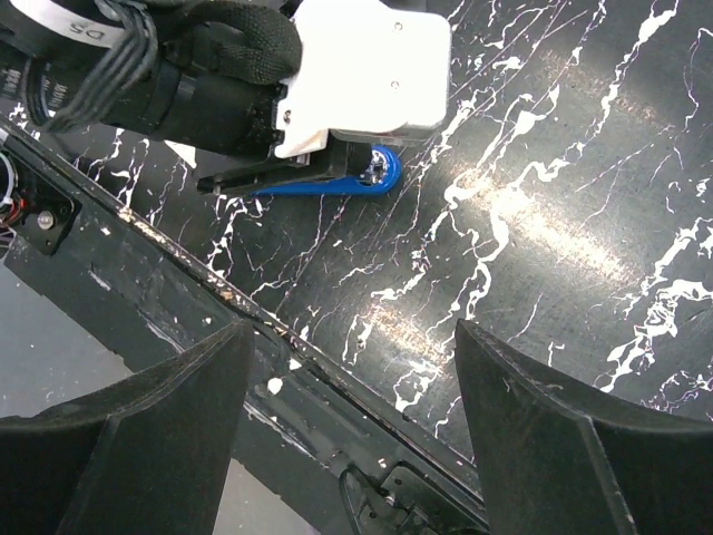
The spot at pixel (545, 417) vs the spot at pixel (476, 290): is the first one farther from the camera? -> No.
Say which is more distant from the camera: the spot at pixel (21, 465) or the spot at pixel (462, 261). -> spot at pixel (462, 261)
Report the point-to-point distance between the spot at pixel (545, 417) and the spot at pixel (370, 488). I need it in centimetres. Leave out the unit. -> 34.7
